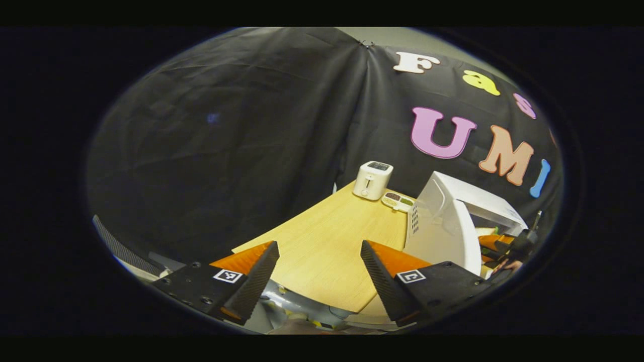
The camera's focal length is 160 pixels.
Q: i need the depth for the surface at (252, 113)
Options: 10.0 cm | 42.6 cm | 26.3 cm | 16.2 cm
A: 42.6 cm
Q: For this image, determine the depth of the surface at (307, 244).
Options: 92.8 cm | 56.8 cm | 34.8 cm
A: 34.8 cm
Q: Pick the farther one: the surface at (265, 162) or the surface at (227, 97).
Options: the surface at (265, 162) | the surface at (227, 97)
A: the surface at (265, 162)
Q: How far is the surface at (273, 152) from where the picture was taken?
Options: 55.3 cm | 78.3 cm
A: 55.3 cm
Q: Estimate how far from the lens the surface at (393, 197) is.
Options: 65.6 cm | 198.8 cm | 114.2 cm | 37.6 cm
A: 65.6 cm
